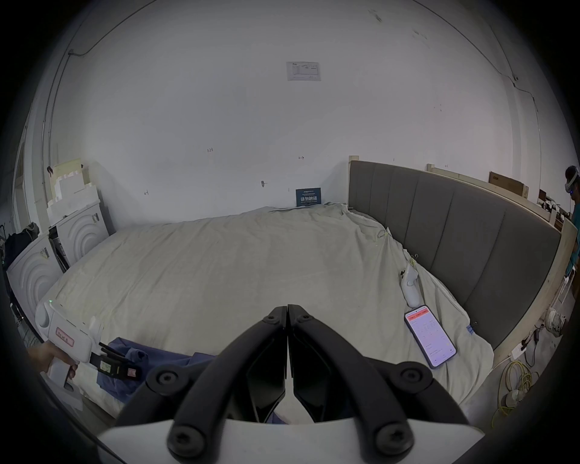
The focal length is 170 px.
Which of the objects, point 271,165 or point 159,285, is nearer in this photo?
point 159,285

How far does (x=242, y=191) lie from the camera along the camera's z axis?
44.54 inches

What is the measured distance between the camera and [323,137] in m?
1.021

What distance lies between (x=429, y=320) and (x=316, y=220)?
25.98 inches

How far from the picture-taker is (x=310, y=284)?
469 millimetres

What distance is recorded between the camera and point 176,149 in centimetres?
95.1

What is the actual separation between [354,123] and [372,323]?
119.2cm

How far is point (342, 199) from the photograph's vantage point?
121.4 cm

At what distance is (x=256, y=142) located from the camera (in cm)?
100.6

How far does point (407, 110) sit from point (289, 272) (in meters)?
1.489

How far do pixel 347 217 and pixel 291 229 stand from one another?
0.942 ft

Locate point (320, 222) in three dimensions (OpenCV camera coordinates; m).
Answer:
(0.149, -0.047, 0.829)

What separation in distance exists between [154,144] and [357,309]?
1539mm

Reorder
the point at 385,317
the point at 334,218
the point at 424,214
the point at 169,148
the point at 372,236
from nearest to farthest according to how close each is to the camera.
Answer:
the point at 385,317 → the point at 424,214 → the point at 372,236 → the point at 334,218 → the point at 169,148

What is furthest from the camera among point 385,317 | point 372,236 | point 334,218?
point 334,218

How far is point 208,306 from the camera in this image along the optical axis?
409mm

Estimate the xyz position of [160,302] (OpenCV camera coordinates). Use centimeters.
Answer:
(-40.1, 21.8, 40.4)

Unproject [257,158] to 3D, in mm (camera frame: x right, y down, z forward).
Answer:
(-216, -489, 1051)

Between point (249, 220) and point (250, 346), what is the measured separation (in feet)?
3.087

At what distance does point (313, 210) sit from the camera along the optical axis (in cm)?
105.5

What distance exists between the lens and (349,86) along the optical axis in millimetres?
861

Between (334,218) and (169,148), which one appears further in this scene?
(169,148)
